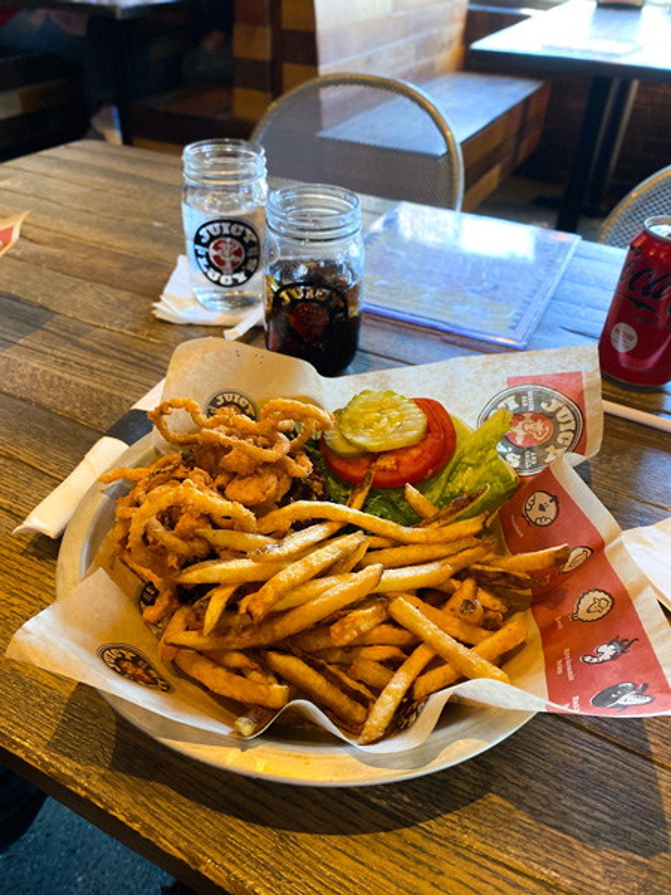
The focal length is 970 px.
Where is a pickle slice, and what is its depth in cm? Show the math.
Position in the image: (382, 421)
Edge pixels: (340, 419), (425, 424)
Apparent size = √((425 - 340)² + (424 - 419)²) = 85 px
Actual size ≈ 4.9 cm
Depth = focal length · actual size / apparent size = 970 · 4.9 / 85 = 55.9 cm
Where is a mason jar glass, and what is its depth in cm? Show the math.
Position in the image: (313, 275)
Edge pixels: (310, 184), (319, 372)
Apparent size = √((319 - 310)² + (372 - 184)²) = 188 px
Actual size ≈ 12.8 cm
Depth = focal length · actual size / apparent size = 970 · 12.8 / 188 = 66.0 cm
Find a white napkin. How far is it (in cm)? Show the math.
Position in the image: (91, 469)
Edge pixels: (15, 533), (164, 381)
Apparent size = √((164 - 15)² + (533 - 381)²) = 213 px
Actual size ≈ 12.6 cm
Depth = focal length · actual size / apparent size = 970 · 12.6 / 213 = 57.4 cm
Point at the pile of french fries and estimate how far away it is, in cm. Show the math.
Position in the image: (351, 610)
Edge pixels: (163, 637), (565, 560)
Apparent size = √((565 - 163)² + (637 - 560)²) = 409 px
Actual size ≈ 19.7 cm
Depth = focal length · actual size / apparent size = 970 · 19.7 / 409 = 46.7 cm
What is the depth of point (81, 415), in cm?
65.4
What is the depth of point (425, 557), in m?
0.49
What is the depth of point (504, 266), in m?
0.85
